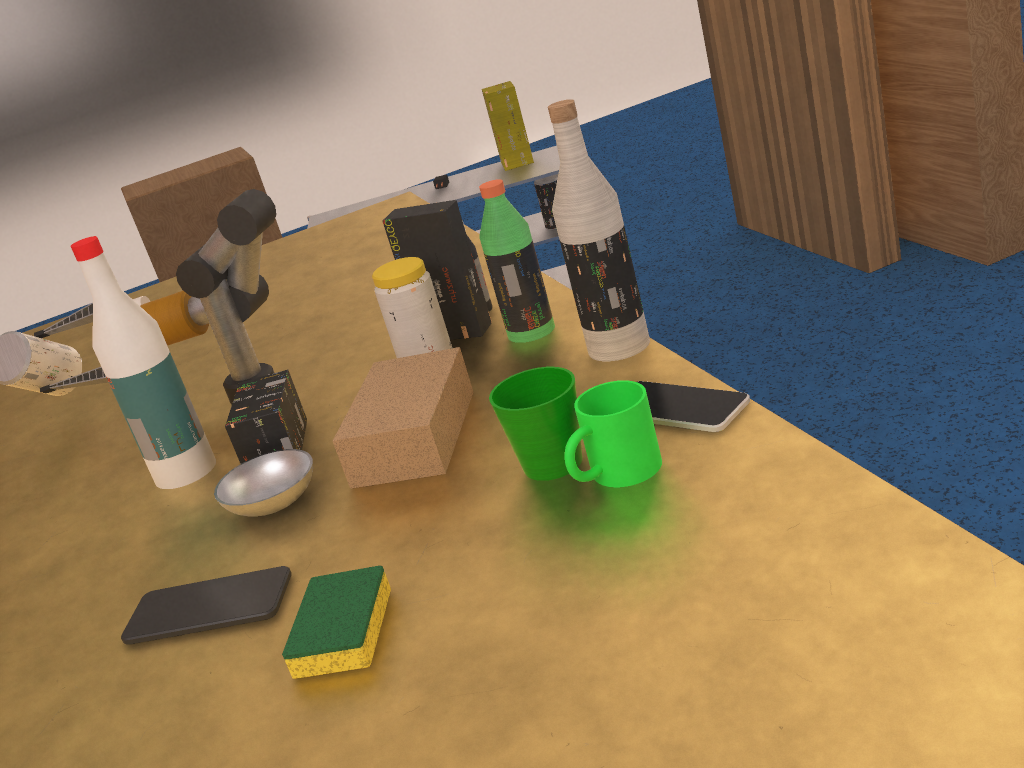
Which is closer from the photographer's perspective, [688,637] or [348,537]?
[688,637]

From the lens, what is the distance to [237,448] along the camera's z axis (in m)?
1.315

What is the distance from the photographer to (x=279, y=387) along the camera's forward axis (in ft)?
4.467

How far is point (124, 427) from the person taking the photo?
1.568 meters

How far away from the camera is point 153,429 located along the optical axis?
52.21 inches

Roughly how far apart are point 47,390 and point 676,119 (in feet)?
15.082

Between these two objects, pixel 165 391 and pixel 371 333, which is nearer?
pixel 165 391

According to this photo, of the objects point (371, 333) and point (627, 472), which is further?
point (371, 333)

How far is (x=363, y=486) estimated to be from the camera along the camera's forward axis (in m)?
1.244

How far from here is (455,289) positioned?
150.6 cm

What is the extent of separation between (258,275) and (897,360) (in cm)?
207.3

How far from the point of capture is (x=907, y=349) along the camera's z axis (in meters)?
3.096

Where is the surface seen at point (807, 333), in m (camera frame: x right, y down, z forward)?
(0.852, -0.146, 3.328)

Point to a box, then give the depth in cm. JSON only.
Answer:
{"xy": [266, 416], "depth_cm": 130.1}

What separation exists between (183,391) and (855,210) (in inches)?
104.20

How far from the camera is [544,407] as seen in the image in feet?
3.639

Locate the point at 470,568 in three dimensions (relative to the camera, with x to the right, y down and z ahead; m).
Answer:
(-0.038, 0.169, 1.055)

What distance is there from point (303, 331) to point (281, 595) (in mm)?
700
